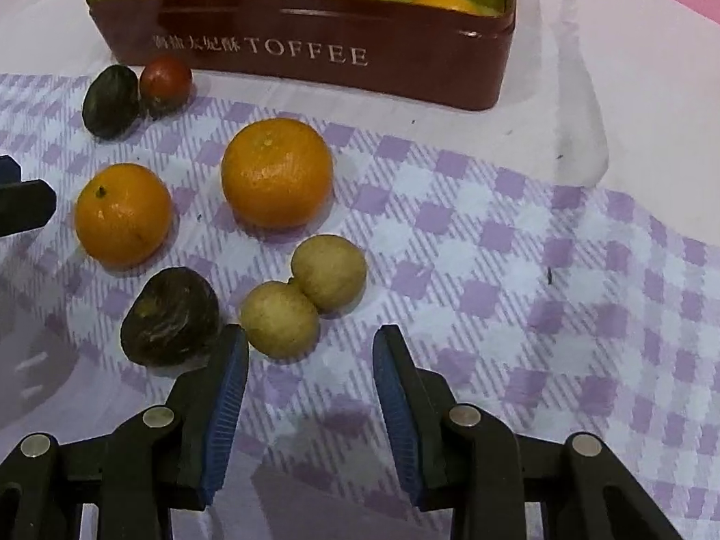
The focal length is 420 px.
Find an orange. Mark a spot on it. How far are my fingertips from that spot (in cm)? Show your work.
Where the fingertips would meet: pixel (311, 344), depth ≈ 12.9 cm
Orange: pixel (275, 167), depth ≈ 14.3 cm
Ahead = object depth - fingertip depth = 14.3 - 12.9 = 1.4 cm
Right of the fingertips ≈ -1.2 cm
Down from the fingertips ≈ -5.7 cm
Total distance = √(ahead² + right² + down²) = √(1.4² + (-1.2)² + (-5.7)²) = 6.0 cm
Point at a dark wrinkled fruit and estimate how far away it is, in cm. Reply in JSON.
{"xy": [173, 320], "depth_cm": 12.6}
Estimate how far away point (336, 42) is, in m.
0.172
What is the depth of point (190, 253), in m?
0.166
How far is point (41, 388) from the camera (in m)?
0.147
